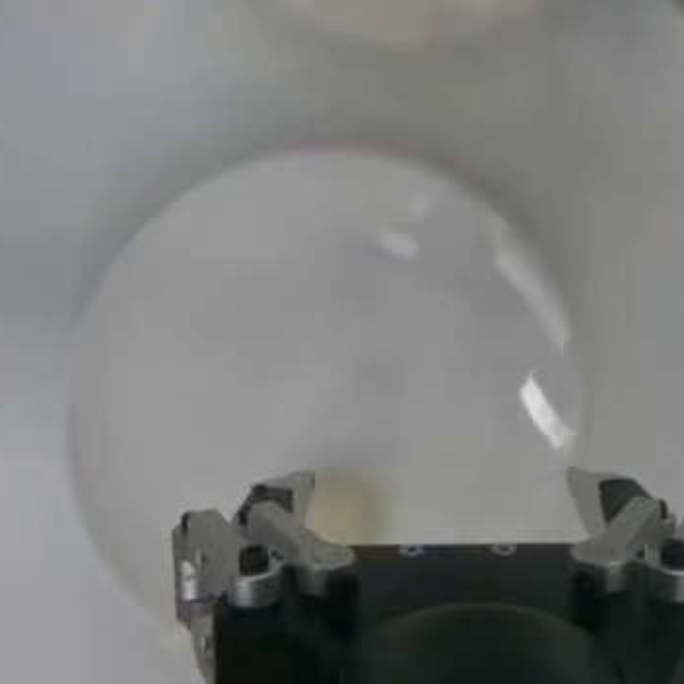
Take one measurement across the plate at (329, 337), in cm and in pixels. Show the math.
Actual size ≈ 30.4 cm
Opposite edges: (72, 413), (567, 320)
Apparent size = √((567 - 72)² + (413 - 320)²) = 504 px
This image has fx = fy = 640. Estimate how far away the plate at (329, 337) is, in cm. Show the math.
Distance from the camera = focal length × actual size / apparent size = 640 × 30.4 / 504 = 38.6 cm
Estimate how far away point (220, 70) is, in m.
0.369
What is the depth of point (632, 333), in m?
0.457
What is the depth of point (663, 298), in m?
0.462
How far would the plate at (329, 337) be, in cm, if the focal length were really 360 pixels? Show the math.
Distance from the camera = focal length × actual size / apparent size = 360 × 30.4 / 504 = 21.7 cm
